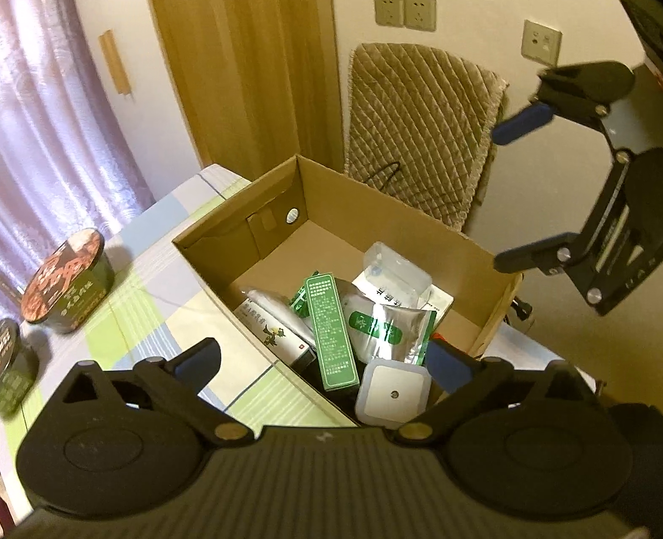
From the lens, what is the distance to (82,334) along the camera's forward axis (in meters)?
0.405

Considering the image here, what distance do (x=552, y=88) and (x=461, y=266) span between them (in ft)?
0.716

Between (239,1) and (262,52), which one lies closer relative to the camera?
(239,1)

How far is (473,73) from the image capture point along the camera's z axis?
0.524 meters

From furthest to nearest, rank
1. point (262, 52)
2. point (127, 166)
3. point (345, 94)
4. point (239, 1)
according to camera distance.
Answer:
point (127, 166), point (345, 94), point (262, 52), point (239, 1)

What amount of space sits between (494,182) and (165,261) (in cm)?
79.5

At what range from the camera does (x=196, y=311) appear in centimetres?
42.8

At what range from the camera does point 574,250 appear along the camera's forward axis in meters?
0.116

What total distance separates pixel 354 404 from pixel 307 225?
0.316 meters

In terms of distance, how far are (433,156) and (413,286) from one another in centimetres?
50.6

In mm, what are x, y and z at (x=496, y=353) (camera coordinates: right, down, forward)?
(210, 107, 351)

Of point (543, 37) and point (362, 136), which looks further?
point (362, 136)

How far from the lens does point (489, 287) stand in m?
0.319

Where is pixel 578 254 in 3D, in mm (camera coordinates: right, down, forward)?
(116, -6, 114)

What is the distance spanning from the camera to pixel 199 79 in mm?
523

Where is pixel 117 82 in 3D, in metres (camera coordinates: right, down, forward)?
(-0.629, -0.549, 0.642)

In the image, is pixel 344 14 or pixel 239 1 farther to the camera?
pixel 344 14

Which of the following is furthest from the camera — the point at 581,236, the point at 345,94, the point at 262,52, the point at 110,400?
the point at 345,94

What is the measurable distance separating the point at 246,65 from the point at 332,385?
678 millimetres

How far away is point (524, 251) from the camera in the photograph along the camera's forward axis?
14.5 centimetres

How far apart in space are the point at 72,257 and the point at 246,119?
49.7 centimetres

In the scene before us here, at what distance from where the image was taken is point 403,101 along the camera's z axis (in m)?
0.690

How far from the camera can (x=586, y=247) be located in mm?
110
